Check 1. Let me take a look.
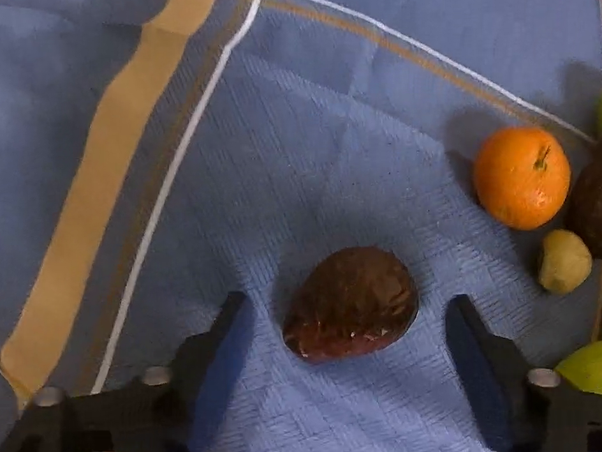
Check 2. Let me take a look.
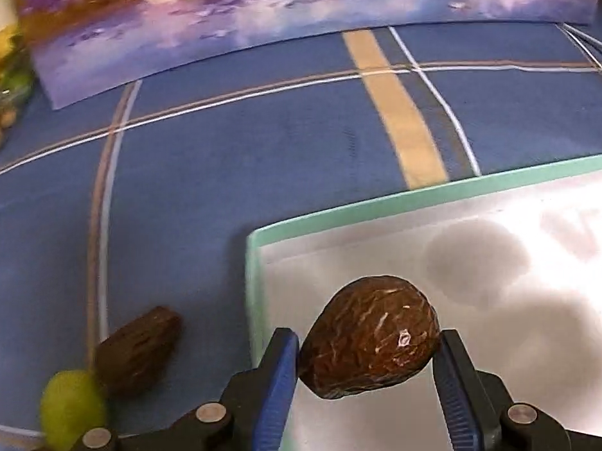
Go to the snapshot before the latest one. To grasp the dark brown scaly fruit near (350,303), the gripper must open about 4 centimetres.
